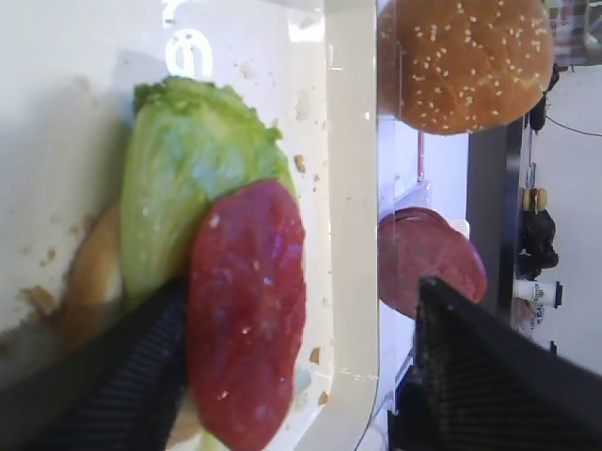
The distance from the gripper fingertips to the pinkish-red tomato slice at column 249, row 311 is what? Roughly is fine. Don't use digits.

fifteen millimetres

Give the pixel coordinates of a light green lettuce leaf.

column 189, row 179

